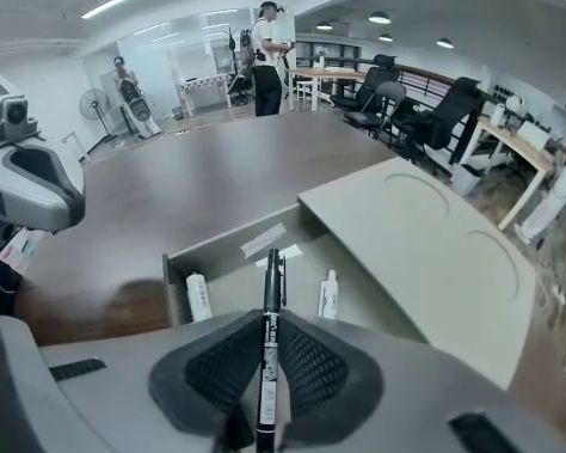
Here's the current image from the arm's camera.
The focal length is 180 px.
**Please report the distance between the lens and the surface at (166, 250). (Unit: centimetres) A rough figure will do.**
19 centimetres.

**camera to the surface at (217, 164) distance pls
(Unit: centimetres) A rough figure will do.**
32 centimetres.

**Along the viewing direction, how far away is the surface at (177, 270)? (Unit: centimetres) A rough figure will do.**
15 centimetres.

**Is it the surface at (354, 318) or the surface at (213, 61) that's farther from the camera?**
The surface at (213, 61).

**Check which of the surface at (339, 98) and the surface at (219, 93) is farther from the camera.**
The surface at (219, 93).

